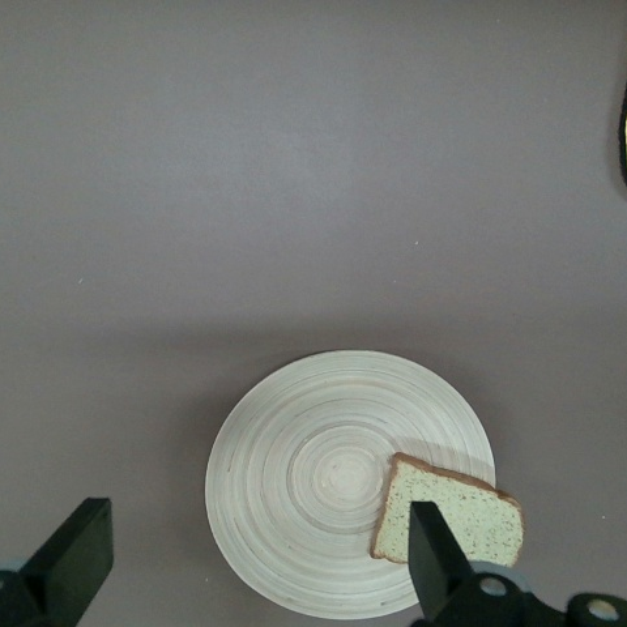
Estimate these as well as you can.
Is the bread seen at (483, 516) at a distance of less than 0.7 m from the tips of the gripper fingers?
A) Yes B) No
A)
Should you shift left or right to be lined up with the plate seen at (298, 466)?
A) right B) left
A)
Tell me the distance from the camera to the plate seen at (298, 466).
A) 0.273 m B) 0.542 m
B)
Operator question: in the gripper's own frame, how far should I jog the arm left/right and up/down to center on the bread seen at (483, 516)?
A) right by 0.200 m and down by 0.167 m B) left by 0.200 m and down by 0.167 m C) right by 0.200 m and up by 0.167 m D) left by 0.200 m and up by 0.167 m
A)
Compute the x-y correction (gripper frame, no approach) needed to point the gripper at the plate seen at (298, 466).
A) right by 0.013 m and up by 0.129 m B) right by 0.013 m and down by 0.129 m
B)
